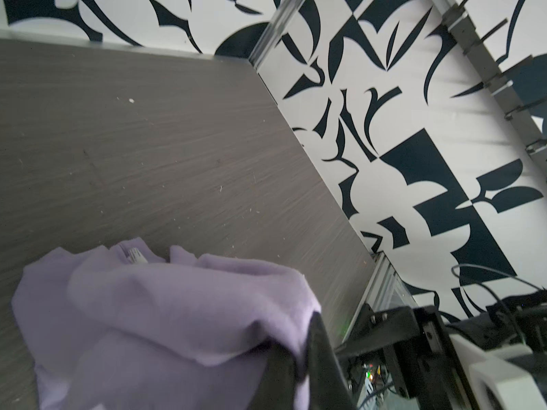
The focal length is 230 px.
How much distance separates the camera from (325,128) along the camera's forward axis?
70.0 centimetres

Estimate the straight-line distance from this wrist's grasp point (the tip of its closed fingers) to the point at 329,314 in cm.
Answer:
45.7

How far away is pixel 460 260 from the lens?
0.587 metres

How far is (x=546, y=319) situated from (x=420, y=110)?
50.2cm

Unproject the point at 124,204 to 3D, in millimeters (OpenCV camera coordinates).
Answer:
(-215, -2, 364)

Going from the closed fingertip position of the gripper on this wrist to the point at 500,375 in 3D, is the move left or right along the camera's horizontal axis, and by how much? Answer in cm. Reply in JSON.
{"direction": "right", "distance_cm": 11.2}

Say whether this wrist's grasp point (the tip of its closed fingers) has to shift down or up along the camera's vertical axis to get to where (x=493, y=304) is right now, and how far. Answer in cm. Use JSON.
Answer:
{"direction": "down", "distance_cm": 4.6}

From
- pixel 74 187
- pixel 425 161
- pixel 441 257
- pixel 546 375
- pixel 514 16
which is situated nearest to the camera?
pixel 546 375

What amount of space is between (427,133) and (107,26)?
71.6 cm

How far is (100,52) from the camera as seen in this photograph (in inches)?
17.32

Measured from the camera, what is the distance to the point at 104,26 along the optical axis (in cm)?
45.5

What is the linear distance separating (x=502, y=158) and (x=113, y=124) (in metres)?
0.778

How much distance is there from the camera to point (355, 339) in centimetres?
19.5

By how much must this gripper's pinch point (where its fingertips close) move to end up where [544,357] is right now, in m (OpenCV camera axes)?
(0.136, 0.030, 0.015)

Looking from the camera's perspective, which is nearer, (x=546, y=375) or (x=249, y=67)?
(x=546, y=375)

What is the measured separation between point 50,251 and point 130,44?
1.378 ft

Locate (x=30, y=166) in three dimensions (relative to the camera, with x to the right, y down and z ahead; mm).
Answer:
(-301, -46, 322)

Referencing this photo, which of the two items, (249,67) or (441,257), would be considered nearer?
(441,257)

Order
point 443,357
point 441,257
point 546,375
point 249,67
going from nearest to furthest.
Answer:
point 546,375 → point 443,357 → point 441,257 → point 249,67

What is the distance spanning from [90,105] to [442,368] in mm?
545

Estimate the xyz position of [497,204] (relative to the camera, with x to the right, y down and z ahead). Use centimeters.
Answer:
(53.9, -0.1, 49.4)

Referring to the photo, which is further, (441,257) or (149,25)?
(441,257)

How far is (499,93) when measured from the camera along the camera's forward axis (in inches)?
16.05

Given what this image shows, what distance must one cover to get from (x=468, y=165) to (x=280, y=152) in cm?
46.8

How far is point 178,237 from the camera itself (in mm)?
386

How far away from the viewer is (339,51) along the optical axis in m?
0.598

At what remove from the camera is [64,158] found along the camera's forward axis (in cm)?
34.6
